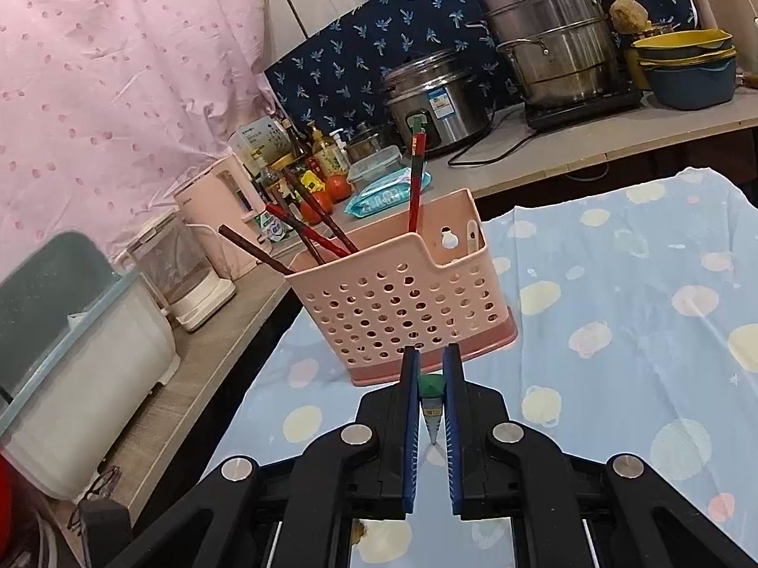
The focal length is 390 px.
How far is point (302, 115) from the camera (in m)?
1.311
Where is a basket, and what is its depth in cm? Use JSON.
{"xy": [407, 289], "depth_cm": 33.9}
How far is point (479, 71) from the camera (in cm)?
112.2
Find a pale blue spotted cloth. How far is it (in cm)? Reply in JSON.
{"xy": [681, 337], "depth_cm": 27.7}
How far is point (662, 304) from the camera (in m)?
0.317
